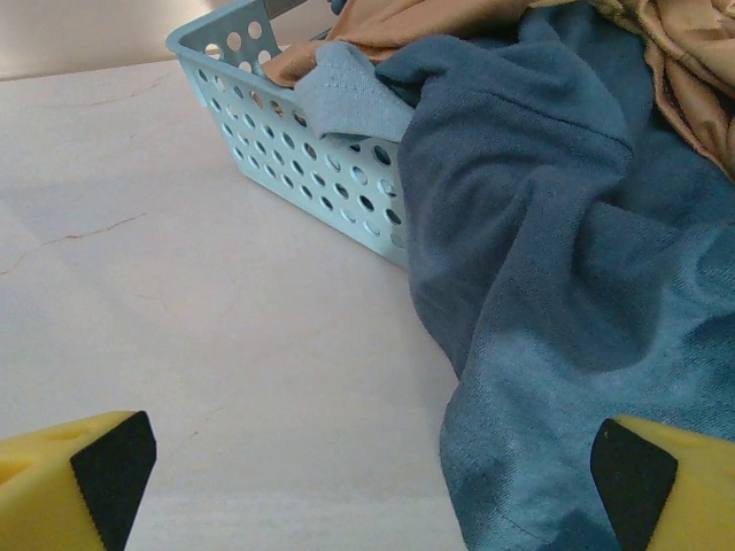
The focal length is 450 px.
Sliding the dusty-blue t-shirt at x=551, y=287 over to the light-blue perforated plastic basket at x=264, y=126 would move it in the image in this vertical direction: up.
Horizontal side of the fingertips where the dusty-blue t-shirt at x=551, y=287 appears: right
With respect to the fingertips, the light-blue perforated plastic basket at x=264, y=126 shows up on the left side of the frame.
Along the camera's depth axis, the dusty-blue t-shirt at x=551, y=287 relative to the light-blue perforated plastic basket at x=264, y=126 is closer.
